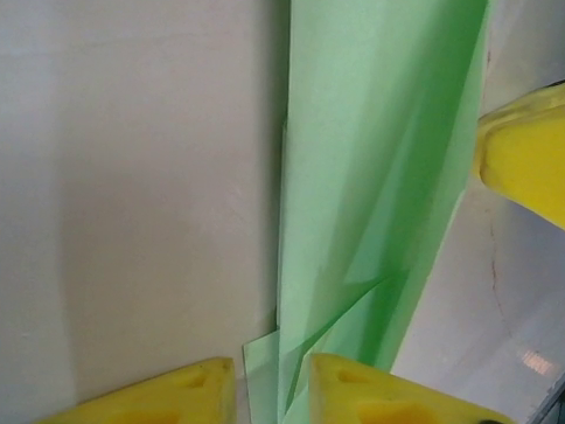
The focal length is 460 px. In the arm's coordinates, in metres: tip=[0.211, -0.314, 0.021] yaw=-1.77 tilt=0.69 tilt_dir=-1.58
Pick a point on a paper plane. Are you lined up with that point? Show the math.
Paper plane: at (379, 137)
Where the gripper would land if lowered vertically: (260, 368)
Error right in the picture ≈ 0.031 m
Error up in the picture ≈ 0.045 m
Picture right, in the arm's axes = (cos(yaw), sin(yaw)) = (cos(-1.77), sin(-1.77)) = (-0.198, -0.980)
Picture up, in the arm's axes = (-sin(yaw), cos(yaw)) = (0.980, -0.198)
Move = error right · picture right + error up · picture up = 0.031 · (-0.198, -0.980) + 0.045 · (0.980, -0.198) = (0.038, -0.039) m
New position = tip + move = (0.211, -0.314) + (0.038, -0.039) = (0.249, -0.353) m
Length of the move = √(0.038² + (-0.039)²) = 0.054 m
Lined up (within 0.02 m)? 0.054 ≥ 0.02, so no
